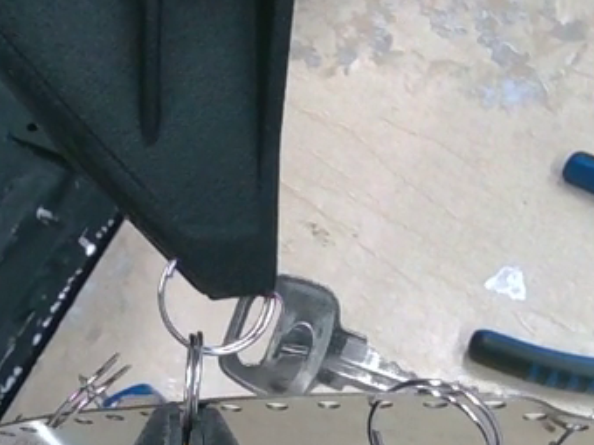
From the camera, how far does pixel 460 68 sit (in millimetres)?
416

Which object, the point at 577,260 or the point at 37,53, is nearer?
the point at 37,53

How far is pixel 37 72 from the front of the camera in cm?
12.5

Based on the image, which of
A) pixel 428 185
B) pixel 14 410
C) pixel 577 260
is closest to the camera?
pixel 14 410

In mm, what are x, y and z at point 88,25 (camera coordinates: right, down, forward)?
(-35, -33, 127)

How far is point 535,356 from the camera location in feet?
1.024

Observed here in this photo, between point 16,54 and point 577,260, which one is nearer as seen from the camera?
point 16,54

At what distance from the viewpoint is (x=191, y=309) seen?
349 millimetres

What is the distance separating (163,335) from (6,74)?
0.232 meters

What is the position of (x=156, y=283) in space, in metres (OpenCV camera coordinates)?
(-0.068, 0.029, 0.357)

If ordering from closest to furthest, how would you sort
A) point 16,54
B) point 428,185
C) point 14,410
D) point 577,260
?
point 16,54 < point 14,410 < point 577,260 < point 428,185

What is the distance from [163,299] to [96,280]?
3.9 cm

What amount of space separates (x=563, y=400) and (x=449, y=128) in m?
0.146

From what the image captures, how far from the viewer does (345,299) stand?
0.347 m

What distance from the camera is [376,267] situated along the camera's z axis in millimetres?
355

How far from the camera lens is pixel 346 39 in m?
0.433

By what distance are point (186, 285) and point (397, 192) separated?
111 millimetres

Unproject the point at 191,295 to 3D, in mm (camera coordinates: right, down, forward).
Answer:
(-50, 35, 353)

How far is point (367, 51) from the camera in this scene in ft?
1.402

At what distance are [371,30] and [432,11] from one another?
3.6 centimetres

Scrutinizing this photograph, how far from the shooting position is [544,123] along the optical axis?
1.291ft

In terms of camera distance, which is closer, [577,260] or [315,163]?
[577,260]

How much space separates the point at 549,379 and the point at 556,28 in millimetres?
203
